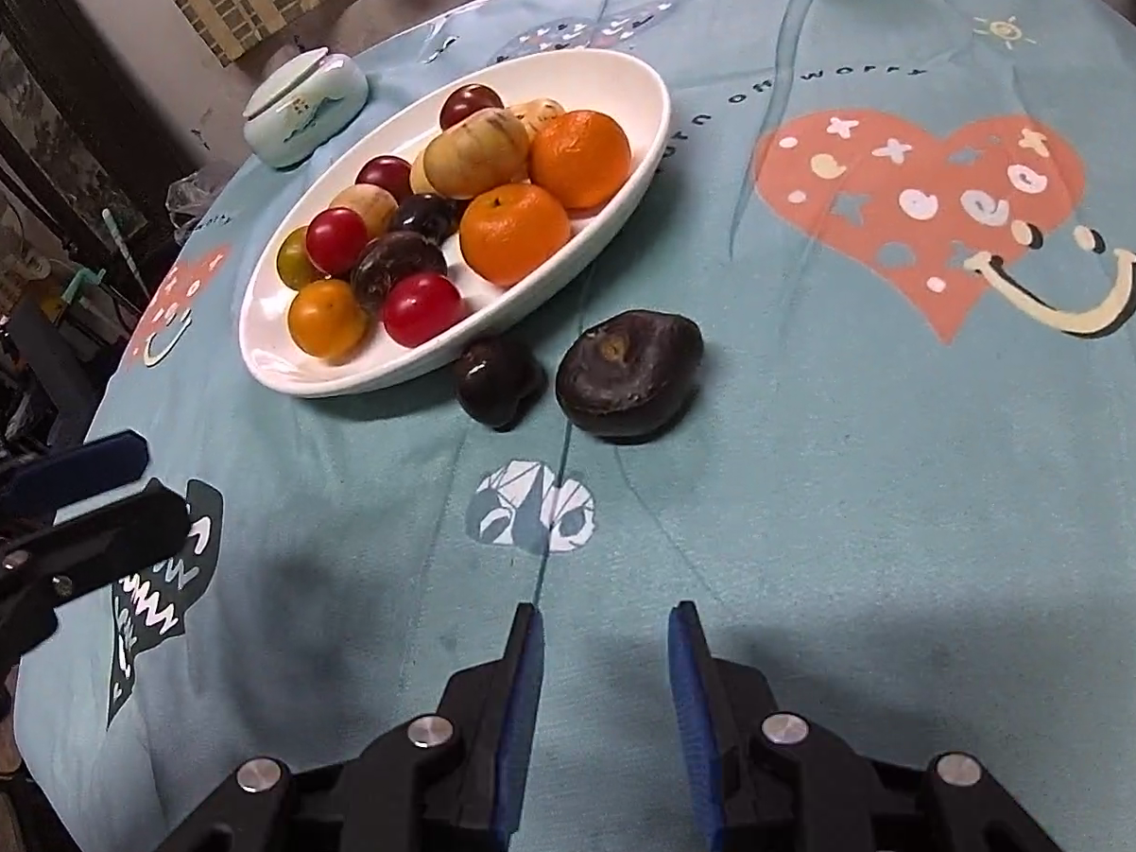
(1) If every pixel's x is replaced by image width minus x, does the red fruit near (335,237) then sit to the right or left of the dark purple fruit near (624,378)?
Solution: right
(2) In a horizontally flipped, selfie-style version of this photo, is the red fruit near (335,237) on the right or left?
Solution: right
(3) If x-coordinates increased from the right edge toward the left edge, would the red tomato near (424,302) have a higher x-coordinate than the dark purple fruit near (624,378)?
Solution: yes
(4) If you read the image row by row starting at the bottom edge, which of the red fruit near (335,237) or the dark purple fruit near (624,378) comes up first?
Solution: the dark purple fruit
